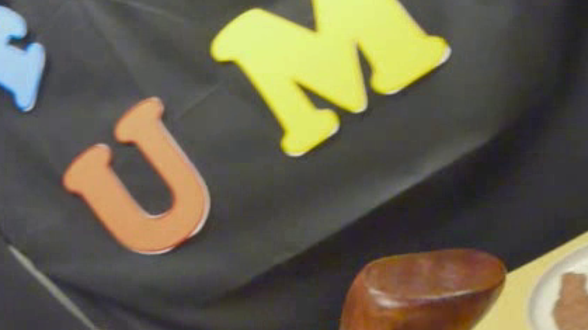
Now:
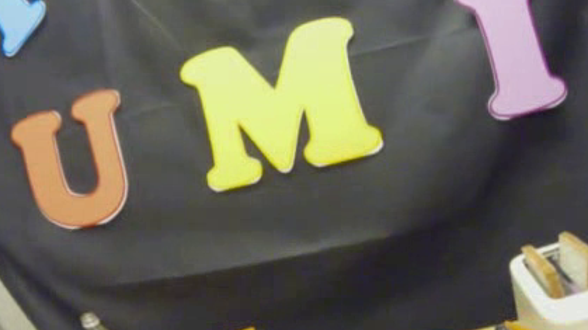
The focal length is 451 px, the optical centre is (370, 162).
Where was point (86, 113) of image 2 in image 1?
[132, 131]
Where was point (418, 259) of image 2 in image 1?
[534, 162]
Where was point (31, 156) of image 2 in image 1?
[94, 197]
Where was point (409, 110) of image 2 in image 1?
[462, 7]
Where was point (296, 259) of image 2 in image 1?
[410, 199]
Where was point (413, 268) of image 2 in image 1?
[532, 173]
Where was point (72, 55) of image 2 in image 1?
[92, 81]
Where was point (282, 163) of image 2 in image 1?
[354, 103]
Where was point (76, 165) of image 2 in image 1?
[143, 186]
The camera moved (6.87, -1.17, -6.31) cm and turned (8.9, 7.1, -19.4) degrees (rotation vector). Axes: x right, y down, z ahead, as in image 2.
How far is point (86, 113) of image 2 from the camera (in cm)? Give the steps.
Same point in image 1: (132, 131)
Lens distortion: too large to triangulate
Depth by eye ≈ 80.7 cm
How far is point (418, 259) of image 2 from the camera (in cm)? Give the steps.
Same point in image 1: (534, 162)
Lens distortion: too large to triangulate
Depth by eye ≈ 84.8 cm
